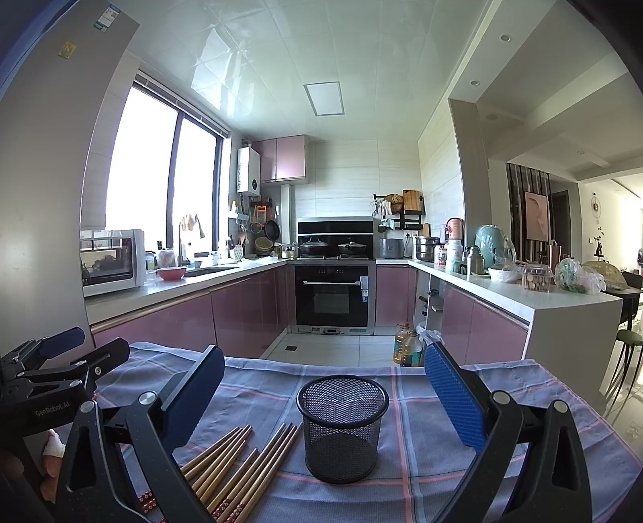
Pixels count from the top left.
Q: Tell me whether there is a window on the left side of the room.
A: Yes, there is.
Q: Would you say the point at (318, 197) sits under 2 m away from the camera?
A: No
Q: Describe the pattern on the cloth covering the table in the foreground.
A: The cloth is blue-grey with a plaid pattern of reddish and pale stripes.
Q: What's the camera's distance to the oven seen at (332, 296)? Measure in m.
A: Approximately 2.56 m
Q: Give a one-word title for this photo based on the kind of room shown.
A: Kitchen
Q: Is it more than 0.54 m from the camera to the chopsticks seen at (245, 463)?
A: No
